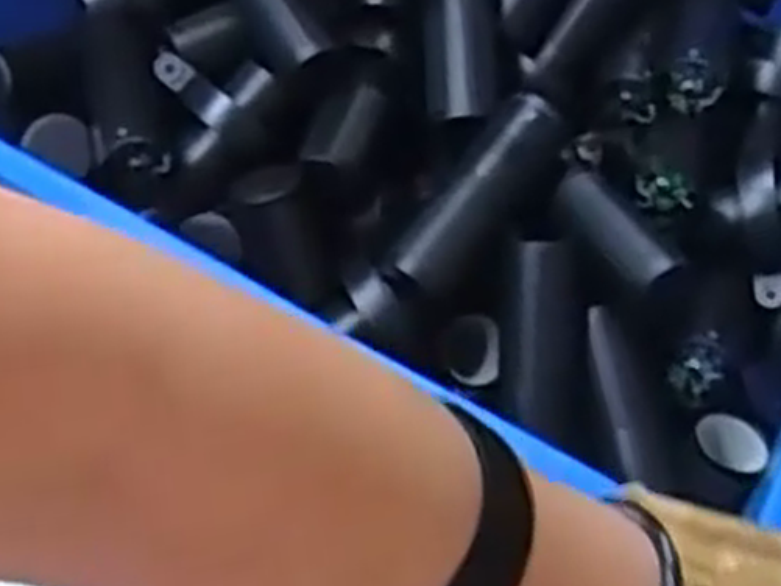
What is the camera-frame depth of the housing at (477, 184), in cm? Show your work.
Opposite edges: (552, 106), (412, 284)
Physical size parallel to the image plane ≈ 15.8 cm
Size in the image = √((552 − 412)² + (284 − 106)²) = 226 px
Focal length ≈ 1240 px
Depth = focal length × physical size ÷ size in the image = 1240 × 15.8 ÷ 226 = 86.7 cm
